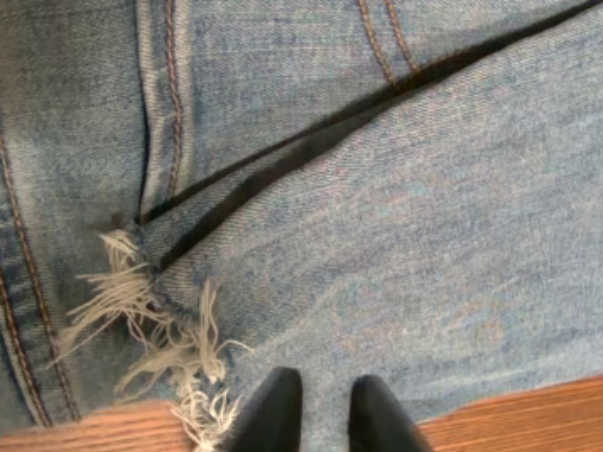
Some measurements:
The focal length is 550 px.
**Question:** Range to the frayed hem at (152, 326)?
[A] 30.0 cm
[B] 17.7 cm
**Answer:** B

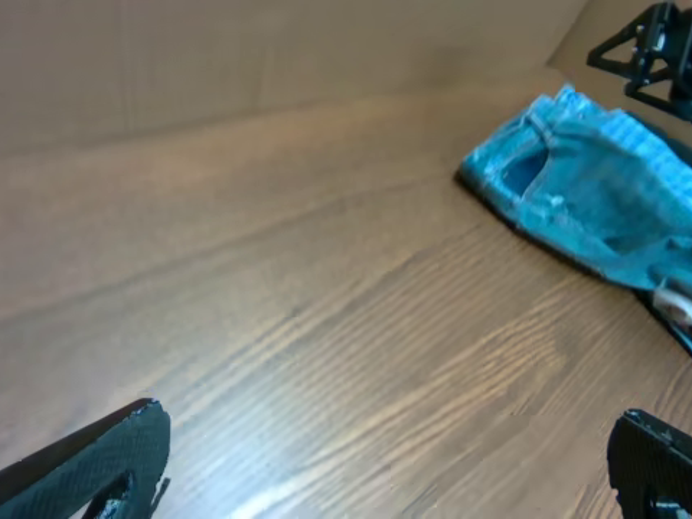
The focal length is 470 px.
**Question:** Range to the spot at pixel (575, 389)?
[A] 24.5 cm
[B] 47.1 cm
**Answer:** B

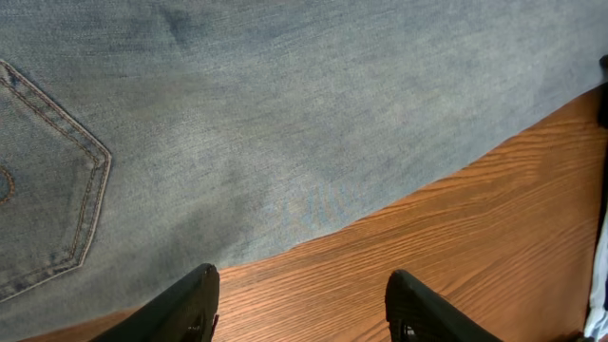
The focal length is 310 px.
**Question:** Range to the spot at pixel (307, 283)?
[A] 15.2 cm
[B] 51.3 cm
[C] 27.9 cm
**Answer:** C

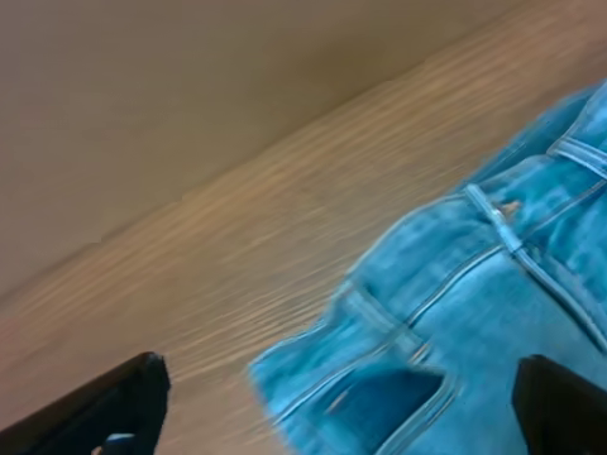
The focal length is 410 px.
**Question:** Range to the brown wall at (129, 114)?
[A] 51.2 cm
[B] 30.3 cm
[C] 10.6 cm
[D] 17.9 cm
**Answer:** B

